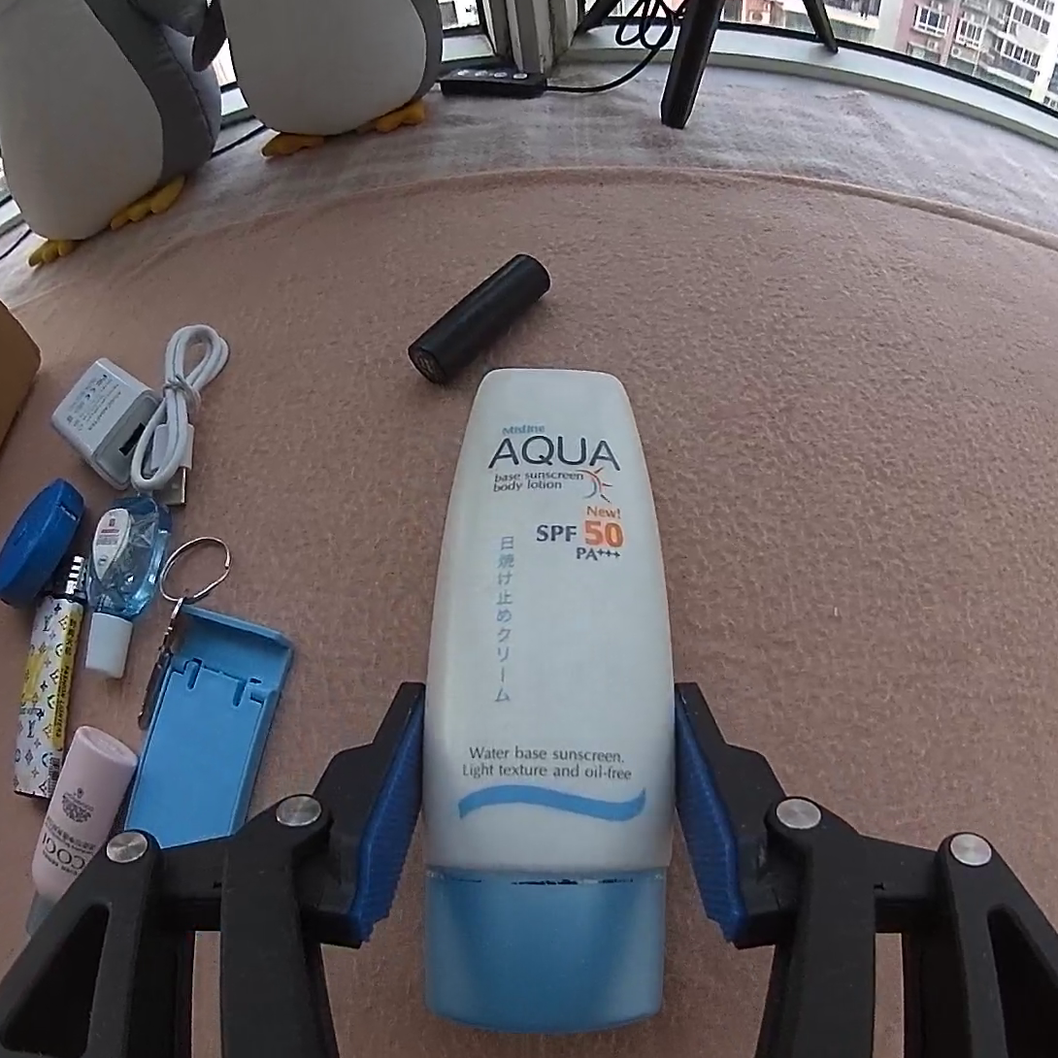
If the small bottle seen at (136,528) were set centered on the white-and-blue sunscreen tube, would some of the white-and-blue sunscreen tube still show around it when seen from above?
Yes.
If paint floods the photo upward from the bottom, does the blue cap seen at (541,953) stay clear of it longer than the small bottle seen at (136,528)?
No.
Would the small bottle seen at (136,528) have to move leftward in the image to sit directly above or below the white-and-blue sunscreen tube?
No.
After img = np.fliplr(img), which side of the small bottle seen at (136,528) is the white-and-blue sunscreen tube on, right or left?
Left.
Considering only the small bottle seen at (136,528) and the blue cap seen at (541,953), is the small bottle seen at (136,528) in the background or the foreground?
The background.
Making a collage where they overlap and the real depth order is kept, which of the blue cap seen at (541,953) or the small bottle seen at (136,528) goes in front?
The blue cap.
